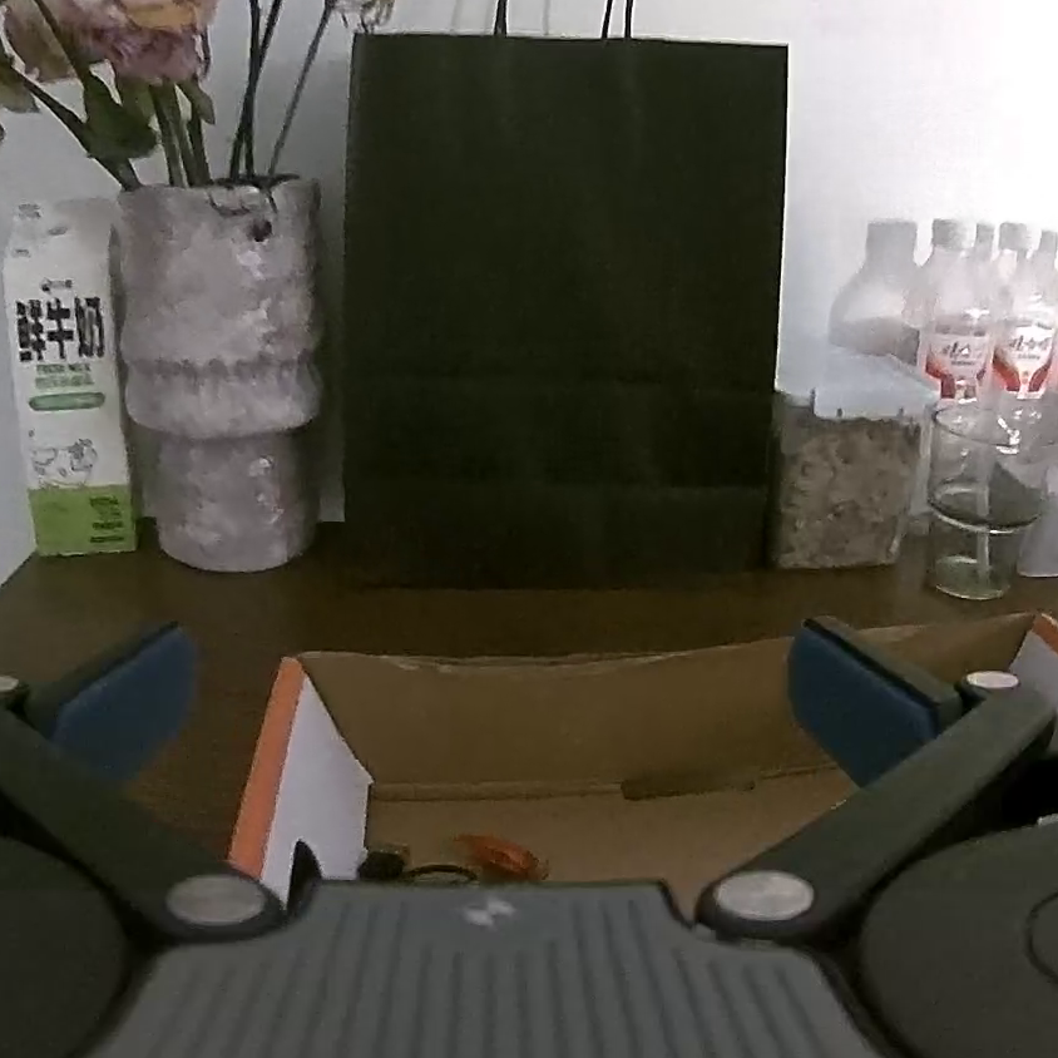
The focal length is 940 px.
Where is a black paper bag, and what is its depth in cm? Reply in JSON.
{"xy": [563, 310], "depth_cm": 53.1}
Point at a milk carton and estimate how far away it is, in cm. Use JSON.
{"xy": [69, 379], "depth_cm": 55.6}
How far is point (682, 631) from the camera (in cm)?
51.6
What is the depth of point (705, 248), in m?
0.52
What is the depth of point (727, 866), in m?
0.32
